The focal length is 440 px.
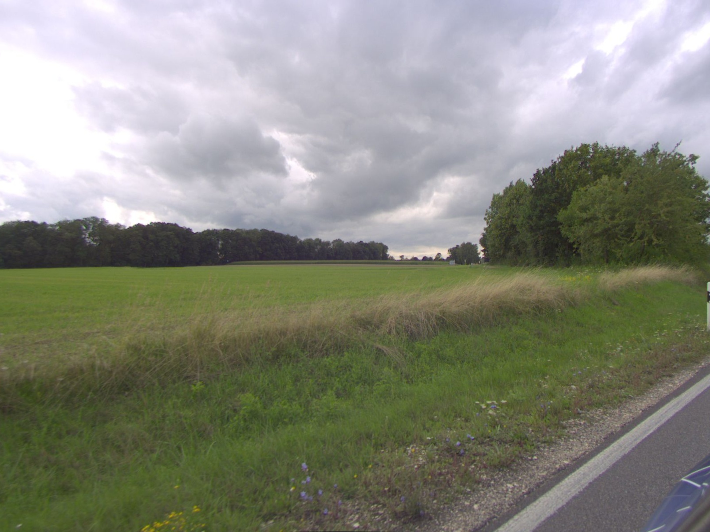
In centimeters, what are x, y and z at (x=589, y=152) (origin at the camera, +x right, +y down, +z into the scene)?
(2064, -960, 3936)

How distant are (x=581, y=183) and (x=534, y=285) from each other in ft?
97.2

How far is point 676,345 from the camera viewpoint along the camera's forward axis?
8023mm

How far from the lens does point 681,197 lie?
89.5 feet

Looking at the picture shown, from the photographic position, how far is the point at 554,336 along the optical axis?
30.9 ft

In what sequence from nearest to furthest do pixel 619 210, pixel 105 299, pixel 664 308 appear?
pixel 664 308 < pixel 105 299 < pixel 619 210

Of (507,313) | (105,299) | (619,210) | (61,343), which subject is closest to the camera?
(61,343)

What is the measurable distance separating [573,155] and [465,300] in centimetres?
3568

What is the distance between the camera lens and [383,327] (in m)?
7.38

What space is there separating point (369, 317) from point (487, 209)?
67632 millimetres

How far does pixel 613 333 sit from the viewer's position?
32.0 ft

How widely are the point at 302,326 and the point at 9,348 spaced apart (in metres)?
4.23

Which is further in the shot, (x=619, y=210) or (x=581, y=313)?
(x=619, y=210)

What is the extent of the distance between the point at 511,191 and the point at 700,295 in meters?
49.9

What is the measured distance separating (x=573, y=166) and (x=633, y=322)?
2962 centimetres

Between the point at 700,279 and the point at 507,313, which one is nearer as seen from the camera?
the point at 507,313

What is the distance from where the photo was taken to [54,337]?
7319mm

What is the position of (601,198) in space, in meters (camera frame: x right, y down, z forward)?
(17.85, -4.70, 32.55)

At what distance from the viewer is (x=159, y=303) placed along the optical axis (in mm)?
13871

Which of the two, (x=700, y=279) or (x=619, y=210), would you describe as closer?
(x=700, y=279)

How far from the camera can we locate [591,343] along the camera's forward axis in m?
8.72

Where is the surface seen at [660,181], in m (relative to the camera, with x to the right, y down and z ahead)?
(18.13, -4.85, 26.66)

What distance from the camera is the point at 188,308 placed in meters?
11.5
